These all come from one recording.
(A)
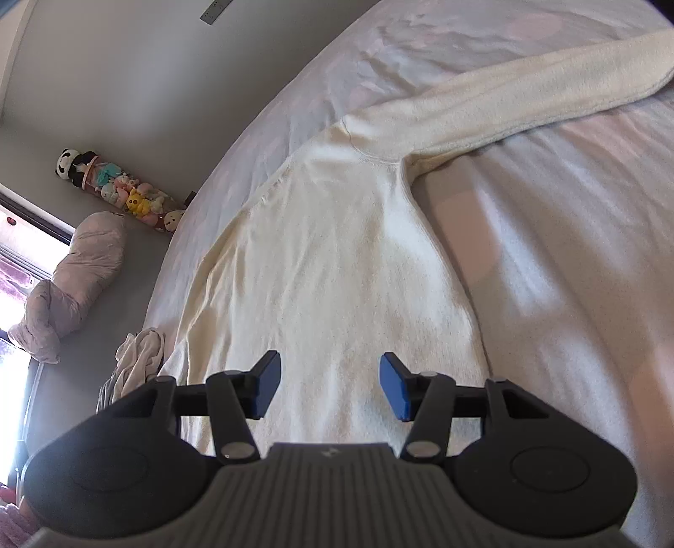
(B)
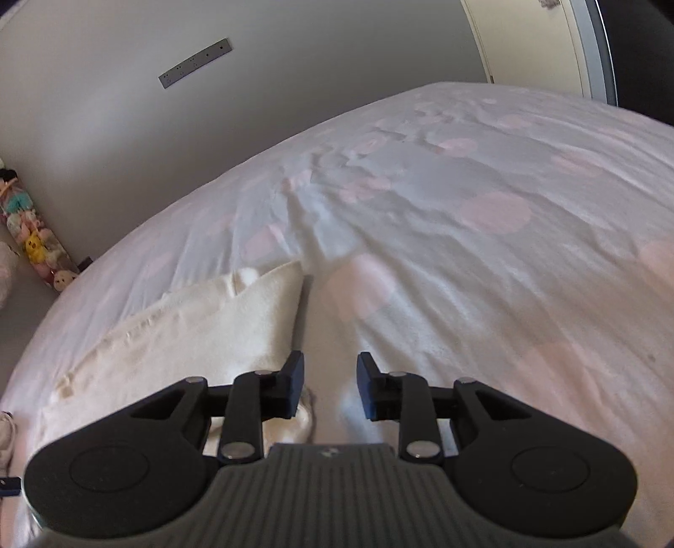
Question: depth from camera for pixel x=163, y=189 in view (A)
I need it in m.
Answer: 2.040 meters.

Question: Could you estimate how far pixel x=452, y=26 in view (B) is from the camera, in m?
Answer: 1.384 meters.

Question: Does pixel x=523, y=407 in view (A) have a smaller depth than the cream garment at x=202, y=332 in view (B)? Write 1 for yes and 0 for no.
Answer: 1

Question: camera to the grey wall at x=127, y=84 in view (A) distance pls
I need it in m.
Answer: 1.384 meters.

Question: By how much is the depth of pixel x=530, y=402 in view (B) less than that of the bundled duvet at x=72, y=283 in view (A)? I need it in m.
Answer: 1.200 meters.

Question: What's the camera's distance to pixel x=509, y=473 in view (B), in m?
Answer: 0.045 meters.

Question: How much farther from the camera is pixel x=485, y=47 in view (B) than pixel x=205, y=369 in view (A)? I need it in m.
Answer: 1.039 meters.

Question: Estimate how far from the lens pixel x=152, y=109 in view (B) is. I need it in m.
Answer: 1.353 meters.

